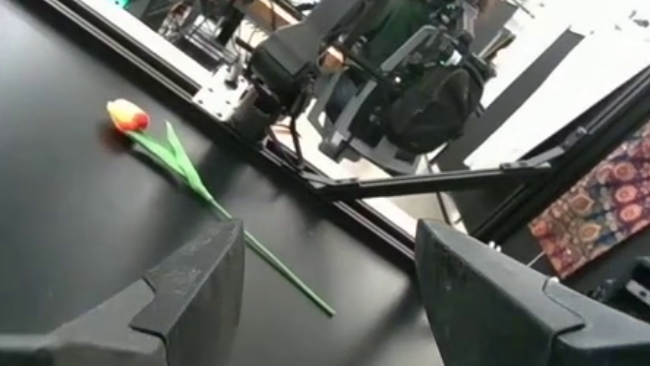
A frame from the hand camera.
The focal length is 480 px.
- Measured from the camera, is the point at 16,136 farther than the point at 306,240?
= No
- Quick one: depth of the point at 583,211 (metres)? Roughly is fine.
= 2.8
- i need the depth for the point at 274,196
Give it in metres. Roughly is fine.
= 0.6
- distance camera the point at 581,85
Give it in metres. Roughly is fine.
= 3.4
